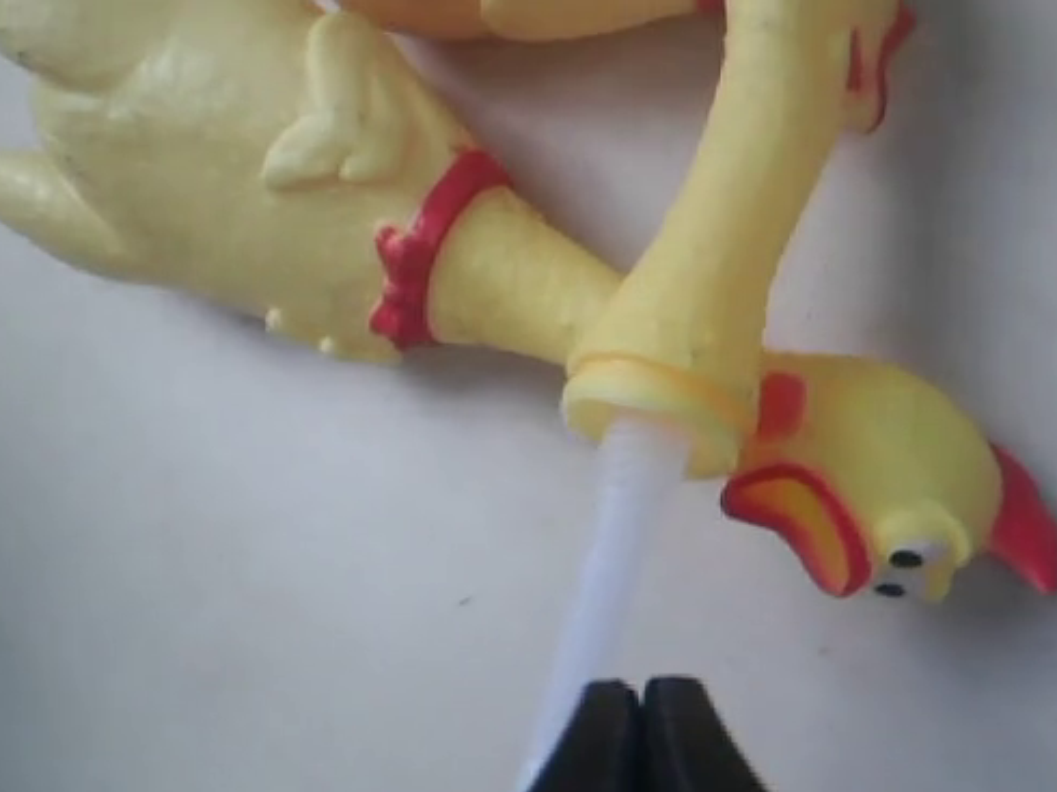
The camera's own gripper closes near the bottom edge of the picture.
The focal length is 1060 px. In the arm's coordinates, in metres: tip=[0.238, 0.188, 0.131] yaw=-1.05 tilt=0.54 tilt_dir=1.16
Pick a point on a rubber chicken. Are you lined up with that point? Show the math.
Rubber chicken: at (249, 156)
Spot straight below the gripper: (838, 653)
Gap right in the picture ≈ -0.127 m
Gap up in the picture ≈ 0.113 m
Picture right, in the arm's axes = (cos(yaw), sin(yaw)) = (cos(-1.05), sin(-1.05)) = (0.498, -0.867)
Picture up, in the arm's axes = (-sin(yaw), cos(yaw)) = (0.867, 0.498)
Move = gap right * picture right + gap up * picture up = -0.127 * (0.498, -0.867) + 0.113 * (0.867, 0.498) = (0.035, 0.166) m
Target = tip + move = (0.238, 0.188) + (0.035, 0.166) = (0.273, 0.354) m
Distance to move = sqrt(0.035^2 + 0.166^2) = 0.170 m
Lined up (within 0.02 m)? 0.170 >= 0.02, so no
